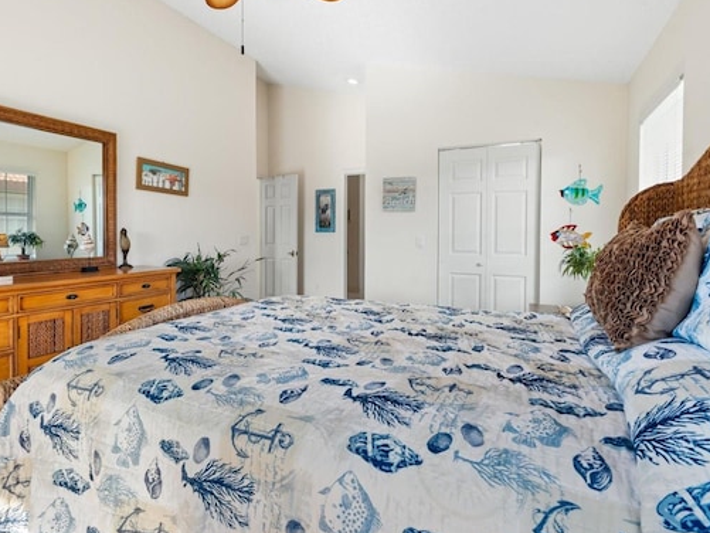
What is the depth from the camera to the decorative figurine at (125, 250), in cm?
319.0
